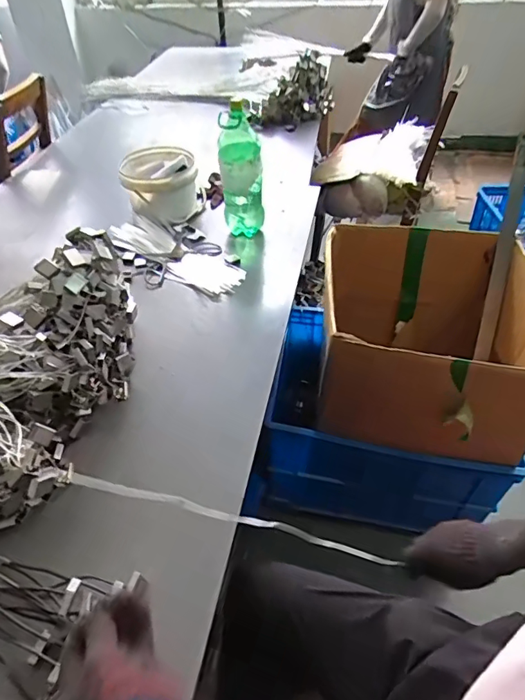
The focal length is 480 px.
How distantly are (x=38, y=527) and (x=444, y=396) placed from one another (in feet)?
2.573

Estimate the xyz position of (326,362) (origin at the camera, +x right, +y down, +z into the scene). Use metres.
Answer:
(0.136, 0.027, 1.010)

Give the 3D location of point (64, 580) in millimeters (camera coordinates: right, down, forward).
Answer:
(-251, 291, 603)

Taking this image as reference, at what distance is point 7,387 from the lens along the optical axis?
29.46 inches

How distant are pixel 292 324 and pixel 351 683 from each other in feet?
3.485

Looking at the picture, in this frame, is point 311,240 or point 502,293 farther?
point 311,240

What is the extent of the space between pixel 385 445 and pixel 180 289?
0.631 m

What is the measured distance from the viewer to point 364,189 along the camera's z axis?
176.3cm

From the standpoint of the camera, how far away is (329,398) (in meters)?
1.130

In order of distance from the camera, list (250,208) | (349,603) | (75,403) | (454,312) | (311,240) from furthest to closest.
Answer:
(311,240) → (454,312) → (250,208) → (75,403) → (349,603)

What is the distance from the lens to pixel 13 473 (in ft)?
2.147

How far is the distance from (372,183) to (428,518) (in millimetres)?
1159

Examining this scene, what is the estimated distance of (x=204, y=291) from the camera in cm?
109.2

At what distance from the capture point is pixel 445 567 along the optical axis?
2.193ft

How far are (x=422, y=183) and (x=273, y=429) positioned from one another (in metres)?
1.127

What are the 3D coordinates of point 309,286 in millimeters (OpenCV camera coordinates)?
(175, -235, 1764)

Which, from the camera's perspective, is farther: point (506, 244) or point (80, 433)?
point (506, 244)

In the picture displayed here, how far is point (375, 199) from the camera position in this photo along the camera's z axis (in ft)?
5.948

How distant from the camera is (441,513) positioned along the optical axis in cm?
134.9

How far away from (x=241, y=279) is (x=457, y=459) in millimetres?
662

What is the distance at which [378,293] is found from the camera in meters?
1.491

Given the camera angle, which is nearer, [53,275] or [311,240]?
[53,275]

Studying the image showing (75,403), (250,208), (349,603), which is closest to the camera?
(349,603)
